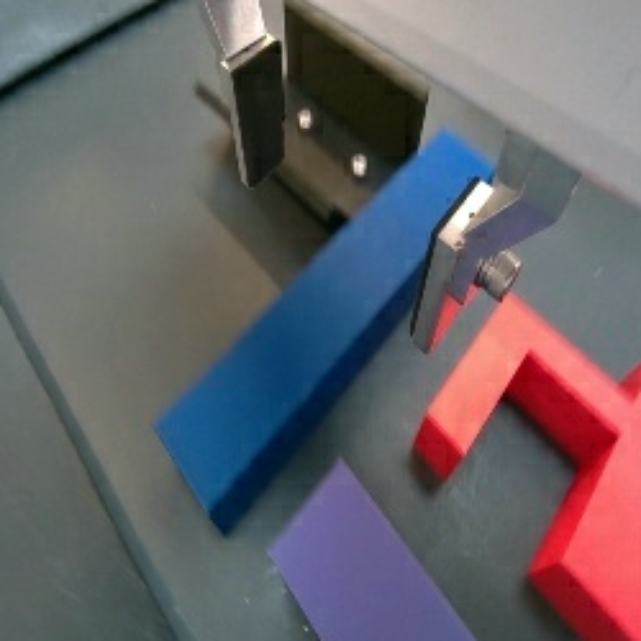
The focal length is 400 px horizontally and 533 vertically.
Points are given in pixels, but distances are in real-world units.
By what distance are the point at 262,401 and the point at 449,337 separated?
112mm

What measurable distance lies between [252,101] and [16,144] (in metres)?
0.23

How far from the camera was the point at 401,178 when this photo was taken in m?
0.22

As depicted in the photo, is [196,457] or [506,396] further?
[506,396]

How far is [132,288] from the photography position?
9.26 inches

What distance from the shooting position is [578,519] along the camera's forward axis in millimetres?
158

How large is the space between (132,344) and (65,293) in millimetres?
54

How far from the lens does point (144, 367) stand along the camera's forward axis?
0.21 meters

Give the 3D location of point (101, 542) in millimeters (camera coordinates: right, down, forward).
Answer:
(-92, 70, 165)

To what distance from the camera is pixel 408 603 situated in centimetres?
10.9

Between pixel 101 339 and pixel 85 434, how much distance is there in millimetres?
42

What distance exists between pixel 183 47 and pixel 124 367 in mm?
230

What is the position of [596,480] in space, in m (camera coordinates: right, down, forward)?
(0.112, 0.049, 0.163)

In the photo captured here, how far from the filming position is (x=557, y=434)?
19.6 centimetres

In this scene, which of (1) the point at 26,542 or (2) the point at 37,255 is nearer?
(1) the point at 26,542

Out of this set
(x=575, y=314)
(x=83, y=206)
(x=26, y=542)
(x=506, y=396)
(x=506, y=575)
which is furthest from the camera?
(x=83, y=206)

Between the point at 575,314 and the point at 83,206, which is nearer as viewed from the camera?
the point at 575,314

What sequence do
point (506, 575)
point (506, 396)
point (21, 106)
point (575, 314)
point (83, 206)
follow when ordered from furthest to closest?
point (21, 106) → point (83, 206) → point (575, 314) → point (506, 396) → point (506, 575)

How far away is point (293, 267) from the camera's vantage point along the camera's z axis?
242 millimetres

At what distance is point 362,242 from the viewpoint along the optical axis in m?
0.20

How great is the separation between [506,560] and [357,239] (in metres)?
0.13

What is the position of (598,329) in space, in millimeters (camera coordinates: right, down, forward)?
(157, 4, 225)

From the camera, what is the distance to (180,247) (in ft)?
0.81
